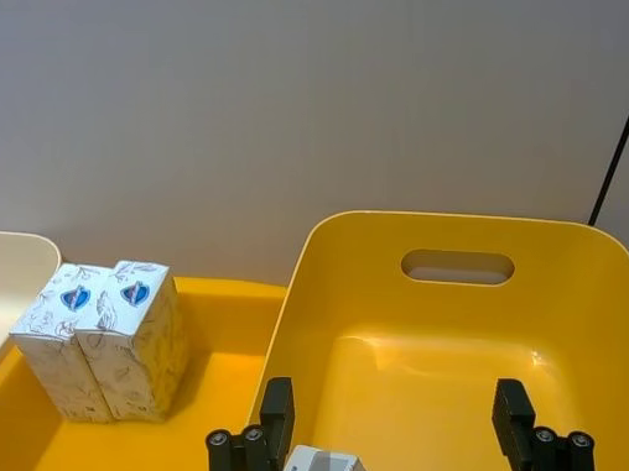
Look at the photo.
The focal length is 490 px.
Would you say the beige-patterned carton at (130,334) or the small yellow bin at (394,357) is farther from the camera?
small yellow bin

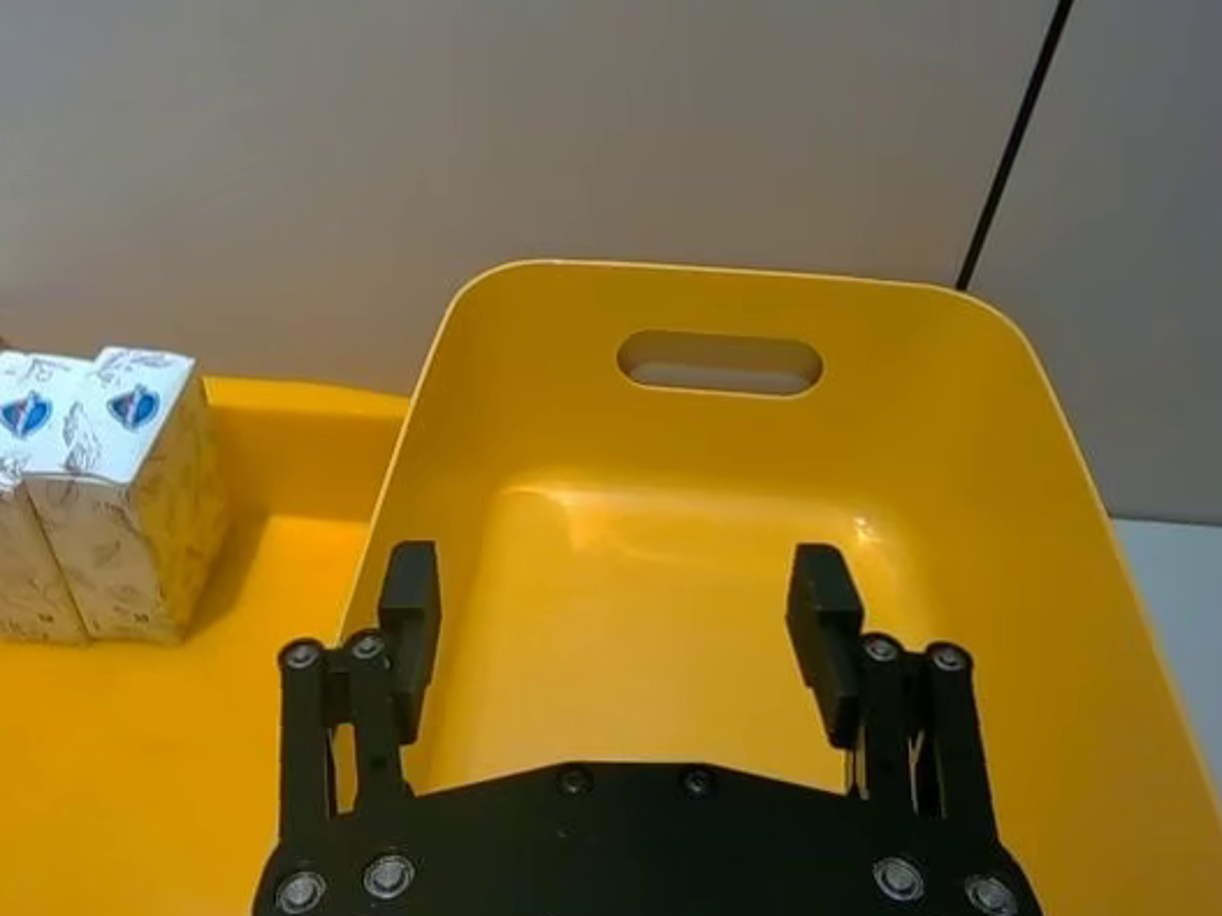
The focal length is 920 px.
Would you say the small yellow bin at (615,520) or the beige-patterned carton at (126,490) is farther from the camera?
small yellow bin

